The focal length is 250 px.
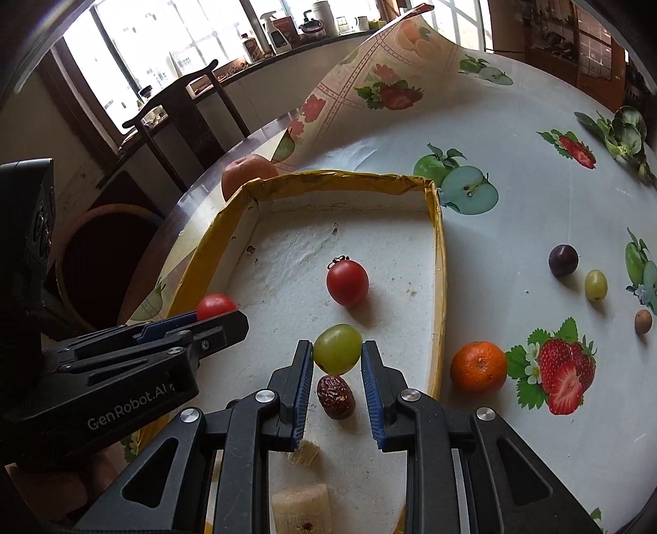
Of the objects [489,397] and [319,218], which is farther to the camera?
[319,218]

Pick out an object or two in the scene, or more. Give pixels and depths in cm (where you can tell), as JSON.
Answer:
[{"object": "small brown fruit", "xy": [642, 321]}, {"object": "small orange", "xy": [478, 366], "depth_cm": 11.8}, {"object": "dark purple grape", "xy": [563, 259]}, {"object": "tablecloth", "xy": [513, 172], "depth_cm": 19.2}, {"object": "wrinkled red date", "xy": [335, 397], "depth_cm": 13.9}, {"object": "pale green grape", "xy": [596, 284]}]

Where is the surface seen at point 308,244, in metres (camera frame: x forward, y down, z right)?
(0.227, -0.035, -0.024)

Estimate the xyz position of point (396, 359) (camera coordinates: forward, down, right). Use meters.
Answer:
(0.157, 0.050, 0.040)

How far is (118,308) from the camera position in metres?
1.004

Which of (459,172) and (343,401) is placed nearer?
(343,401)

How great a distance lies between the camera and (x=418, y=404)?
73mm

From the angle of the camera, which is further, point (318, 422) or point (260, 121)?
point (260, 121)

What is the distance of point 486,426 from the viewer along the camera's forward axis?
5.9 cm

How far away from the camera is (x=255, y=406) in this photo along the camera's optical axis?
7.2 centimetres

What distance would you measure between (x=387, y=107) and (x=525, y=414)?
36.8 cm

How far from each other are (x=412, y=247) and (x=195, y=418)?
18.7 cm

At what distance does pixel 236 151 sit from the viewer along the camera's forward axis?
1.619 feet

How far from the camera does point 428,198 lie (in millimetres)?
184

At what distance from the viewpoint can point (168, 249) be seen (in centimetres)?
36.9

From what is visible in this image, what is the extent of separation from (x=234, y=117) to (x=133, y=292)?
0.896 m

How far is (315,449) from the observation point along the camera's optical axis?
12.4cm

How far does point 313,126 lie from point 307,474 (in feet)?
1.224
